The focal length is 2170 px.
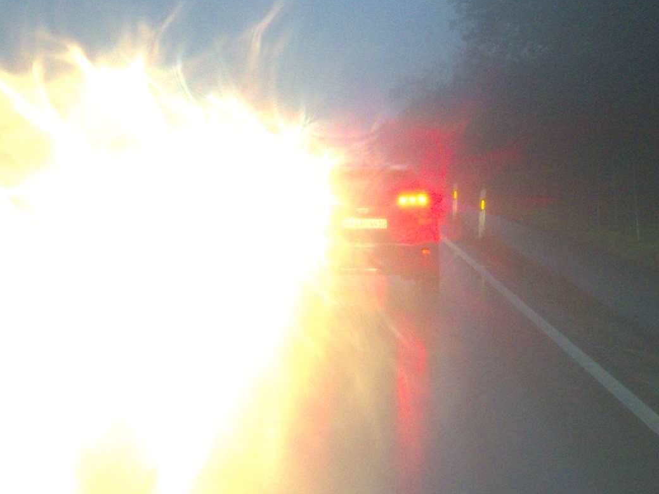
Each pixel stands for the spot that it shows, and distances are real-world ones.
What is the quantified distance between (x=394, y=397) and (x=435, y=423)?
0.55m

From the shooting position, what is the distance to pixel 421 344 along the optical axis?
2394 centimetres

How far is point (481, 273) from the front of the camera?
23954 millimetres

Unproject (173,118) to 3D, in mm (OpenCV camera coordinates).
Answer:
(-2773, -2276, 38686)

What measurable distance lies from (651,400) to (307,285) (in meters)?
10.2

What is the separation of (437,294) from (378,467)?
6.51 feet

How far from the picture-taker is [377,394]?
942 inches

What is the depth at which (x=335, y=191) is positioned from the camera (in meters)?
24.0

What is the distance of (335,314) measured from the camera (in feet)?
78.5

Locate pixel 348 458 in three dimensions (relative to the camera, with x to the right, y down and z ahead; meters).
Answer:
(0.21, 2.30, 23.78)

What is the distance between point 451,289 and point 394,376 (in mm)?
1142

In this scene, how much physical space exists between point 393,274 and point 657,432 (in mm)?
11412

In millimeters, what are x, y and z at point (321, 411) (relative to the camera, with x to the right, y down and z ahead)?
(-85, 1795, 23944)

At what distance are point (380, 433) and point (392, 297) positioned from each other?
1507 millimetres

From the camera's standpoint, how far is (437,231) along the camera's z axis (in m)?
24.0

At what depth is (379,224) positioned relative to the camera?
78.5 feet

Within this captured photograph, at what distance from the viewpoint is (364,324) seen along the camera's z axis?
950 inches

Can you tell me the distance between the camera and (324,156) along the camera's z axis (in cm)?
2403
